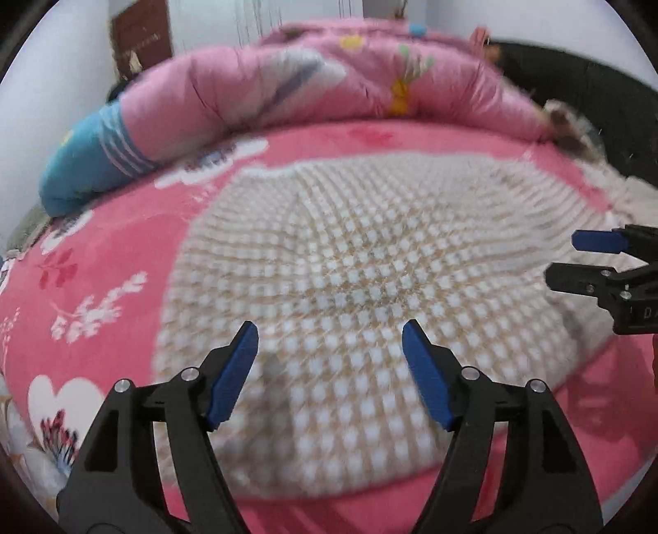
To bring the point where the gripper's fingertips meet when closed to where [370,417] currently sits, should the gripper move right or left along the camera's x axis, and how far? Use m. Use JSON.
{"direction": "right", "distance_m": 0.019}

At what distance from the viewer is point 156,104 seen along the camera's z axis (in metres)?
0.355

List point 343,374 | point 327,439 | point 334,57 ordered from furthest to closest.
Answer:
point 334,57, point 343,374, point 327,439

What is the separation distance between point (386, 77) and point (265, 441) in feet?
2.139

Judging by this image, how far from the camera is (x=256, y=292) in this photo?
0.155 metres

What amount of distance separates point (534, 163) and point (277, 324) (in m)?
0.584

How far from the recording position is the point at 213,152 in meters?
0.485

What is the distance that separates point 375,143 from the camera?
425mm

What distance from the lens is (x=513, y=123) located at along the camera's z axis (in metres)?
0.460

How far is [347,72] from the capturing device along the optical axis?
45.4 cm

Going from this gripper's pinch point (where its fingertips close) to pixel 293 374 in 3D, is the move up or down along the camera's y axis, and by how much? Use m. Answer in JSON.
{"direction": "down", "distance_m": 0.025}

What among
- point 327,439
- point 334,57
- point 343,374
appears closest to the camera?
point 327,439

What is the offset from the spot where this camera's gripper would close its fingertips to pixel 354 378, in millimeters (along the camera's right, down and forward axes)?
(12, 25, -11)

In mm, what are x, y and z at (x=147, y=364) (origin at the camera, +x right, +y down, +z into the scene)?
(-141, 79, 145)

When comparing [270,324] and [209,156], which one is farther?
[209,156]

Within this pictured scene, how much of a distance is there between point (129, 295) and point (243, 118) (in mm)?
492

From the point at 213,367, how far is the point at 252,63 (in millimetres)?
578

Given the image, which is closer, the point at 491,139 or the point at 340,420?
the point at 340,420

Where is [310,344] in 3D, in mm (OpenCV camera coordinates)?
(-11, 46, 133)

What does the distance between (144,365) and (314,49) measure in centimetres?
67.1

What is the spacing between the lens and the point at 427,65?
1.407 feet

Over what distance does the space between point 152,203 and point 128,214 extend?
5.3 cm

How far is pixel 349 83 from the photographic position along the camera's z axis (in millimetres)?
461

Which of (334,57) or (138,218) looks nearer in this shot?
(138,218)

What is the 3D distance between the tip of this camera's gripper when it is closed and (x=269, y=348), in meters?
0.037

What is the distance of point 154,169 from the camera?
18.41 inches

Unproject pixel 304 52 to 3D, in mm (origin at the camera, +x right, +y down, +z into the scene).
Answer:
(-61, -478, 429)
